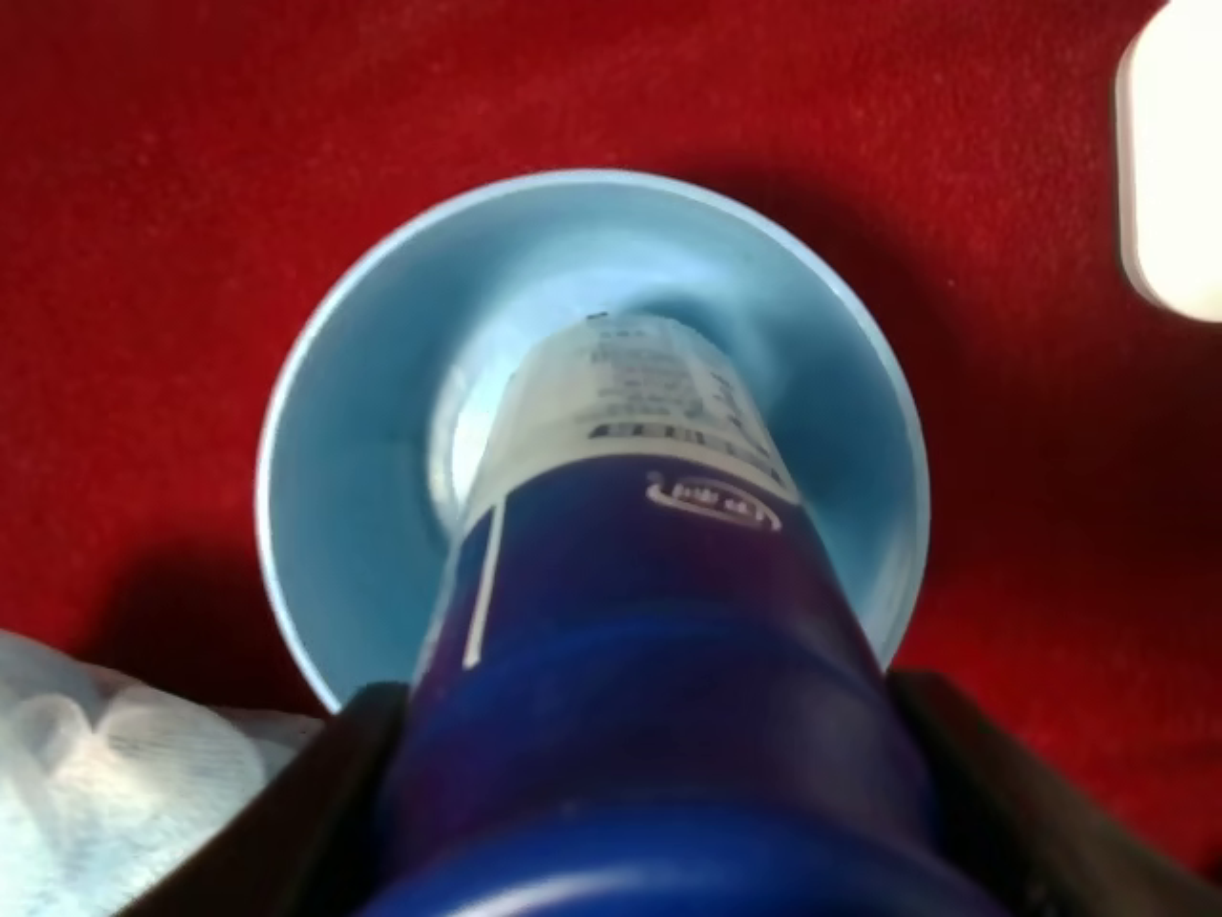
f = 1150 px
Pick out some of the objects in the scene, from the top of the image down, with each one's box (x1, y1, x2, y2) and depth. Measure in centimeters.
1. white plastic object: [1117, 0, 1222, 321], 21.0 cm
2. light blue cup: [256, 170, 930, 711], 22.2 cm
3. white plastic object: [0, 630, 319, 917], 18.4 cm

